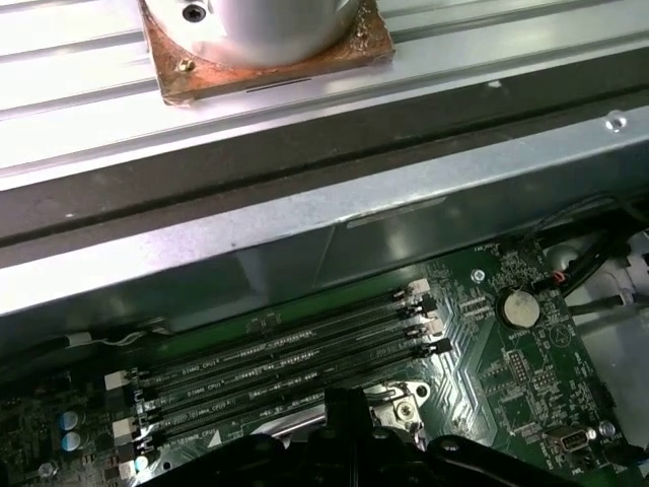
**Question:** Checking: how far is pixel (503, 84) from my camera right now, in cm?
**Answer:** 7.3 cm or so.

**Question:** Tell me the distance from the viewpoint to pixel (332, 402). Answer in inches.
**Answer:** The camera is 5.3 in from pixel (332, 402).

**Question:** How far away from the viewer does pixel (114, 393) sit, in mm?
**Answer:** It's 175 mm away.

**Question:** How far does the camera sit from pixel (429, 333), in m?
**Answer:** Close to 0.199 m.

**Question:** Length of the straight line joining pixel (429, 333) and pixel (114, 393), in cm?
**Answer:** Close to 14.8 cm.

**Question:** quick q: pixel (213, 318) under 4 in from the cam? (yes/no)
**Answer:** No

